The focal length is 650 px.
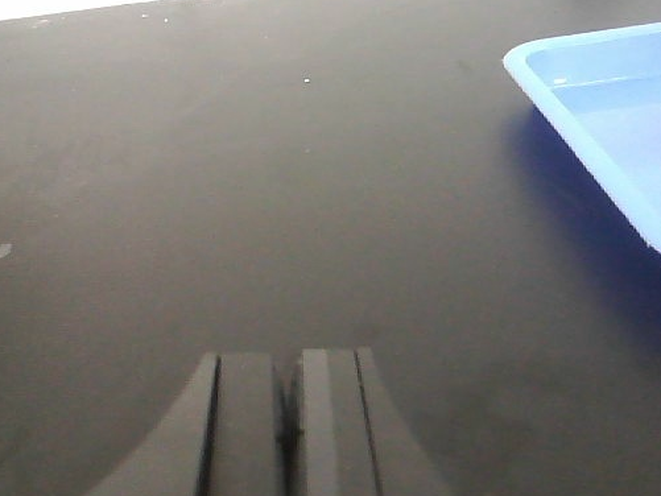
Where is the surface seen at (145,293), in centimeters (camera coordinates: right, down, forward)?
(-9.5, 2.4, 33.0)

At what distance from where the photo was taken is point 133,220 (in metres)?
0.384

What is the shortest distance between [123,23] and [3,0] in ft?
0.630

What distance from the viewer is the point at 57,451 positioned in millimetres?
256

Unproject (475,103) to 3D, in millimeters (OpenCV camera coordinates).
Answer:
(101, -101, 461)

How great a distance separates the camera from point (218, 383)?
10.2cm

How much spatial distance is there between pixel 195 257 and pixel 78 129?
0.210 metres

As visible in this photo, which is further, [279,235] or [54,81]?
[54,81]

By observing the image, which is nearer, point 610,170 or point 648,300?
point 648,300

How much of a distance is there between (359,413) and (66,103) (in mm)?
515

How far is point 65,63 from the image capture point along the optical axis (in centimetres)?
60.6

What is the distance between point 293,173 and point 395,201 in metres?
0.073

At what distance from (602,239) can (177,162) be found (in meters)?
0.265

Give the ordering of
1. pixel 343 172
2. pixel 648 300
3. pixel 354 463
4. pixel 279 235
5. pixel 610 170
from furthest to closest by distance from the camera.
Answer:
pixel 343 172 > pixel 279 235 > pixel 610 170 > pixel 648 300 > pixel 354 463

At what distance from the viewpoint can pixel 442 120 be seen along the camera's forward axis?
0.447 metres

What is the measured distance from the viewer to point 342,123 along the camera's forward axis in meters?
0.459

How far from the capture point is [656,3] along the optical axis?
0.587m

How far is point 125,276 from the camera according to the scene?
34.2 centimetres

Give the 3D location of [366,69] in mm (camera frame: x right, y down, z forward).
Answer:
(29, -146, 530)

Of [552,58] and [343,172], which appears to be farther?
[552,58]

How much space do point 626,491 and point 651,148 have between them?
0.234 metres

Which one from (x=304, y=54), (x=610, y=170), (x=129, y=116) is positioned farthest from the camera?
(x=304, y=54)

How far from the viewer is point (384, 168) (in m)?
0.405
